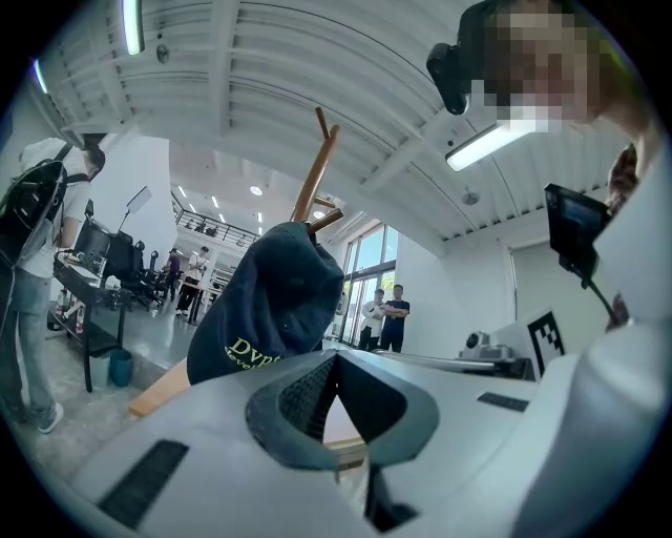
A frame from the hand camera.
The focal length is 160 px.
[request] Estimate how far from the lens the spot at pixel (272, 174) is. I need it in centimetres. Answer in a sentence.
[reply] The z-distance from the camera to the spot at pixel (272, 174) is 572.0 cm.
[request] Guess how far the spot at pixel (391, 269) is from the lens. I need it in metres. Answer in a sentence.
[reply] In this image, the depth of the spot at pixel (391, 269) is roughly 4.345 m.
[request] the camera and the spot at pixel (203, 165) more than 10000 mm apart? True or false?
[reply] false
